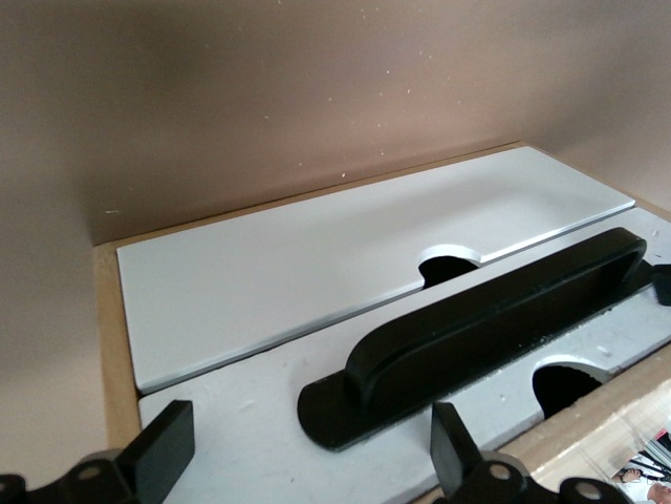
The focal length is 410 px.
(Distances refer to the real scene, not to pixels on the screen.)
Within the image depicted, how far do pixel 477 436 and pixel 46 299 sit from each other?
23.9cm

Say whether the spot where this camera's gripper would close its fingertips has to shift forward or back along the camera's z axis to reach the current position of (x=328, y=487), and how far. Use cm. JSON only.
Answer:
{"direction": "back", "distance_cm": 1.9}

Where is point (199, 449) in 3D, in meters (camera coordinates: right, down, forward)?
(-0.053, 0.074, 0.154)

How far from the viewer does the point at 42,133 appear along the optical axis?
18.7cm

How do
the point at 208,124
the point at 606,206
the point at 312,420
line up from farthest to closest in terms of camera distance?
the point at 606,206 → the point at 208,124 → the point at 312,420

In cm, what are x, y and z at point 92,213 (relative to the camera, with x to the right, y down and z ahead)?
(-13.5, -2.3, 22.1)

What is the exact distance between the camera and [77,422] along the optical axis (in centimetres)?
29.2

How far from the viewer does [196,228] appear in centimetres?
25.6

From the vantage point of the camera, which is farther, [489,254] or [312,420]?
[489,254]

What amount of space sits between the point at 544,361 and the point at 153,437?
0.548 ft

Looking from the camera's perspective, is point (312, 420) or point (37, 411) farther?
point (37, 411)

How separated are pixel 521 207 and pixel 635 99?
25.7 centimetres

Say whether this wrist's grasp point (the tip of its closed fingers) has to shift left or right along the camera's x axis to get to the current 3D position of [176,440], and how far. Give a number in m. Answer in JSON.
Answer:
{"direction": "left", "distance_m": 0.045}

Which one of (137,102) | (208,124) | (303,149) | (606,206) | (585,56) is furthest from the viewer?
(585,56)

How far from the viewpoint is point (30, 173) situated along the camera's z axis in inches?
7.62

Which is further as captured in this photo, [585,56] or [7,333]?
[585,56]

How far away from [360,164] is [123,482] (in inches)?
9.55

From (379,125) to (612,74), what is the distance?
0.840 ft

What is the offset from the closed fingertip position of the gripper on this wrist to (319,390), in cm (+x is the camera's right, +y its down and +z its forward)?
(0.2, -0.6, 0.6)

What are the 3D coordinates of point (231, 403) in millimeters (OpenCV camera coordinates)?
(-45, 61, 169)

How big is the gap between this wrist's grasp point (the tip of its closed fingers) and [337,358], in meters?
0.029

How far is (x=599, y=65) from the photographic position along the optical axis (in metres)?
0.358

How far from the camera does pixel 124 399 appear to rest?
0.169 m

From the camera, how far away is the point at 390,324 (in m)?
0.163

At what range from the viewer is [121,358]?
0.603 feet

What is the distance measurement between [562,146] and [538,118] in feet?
0.219

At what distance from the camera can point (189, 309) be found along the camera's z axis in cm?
20.5
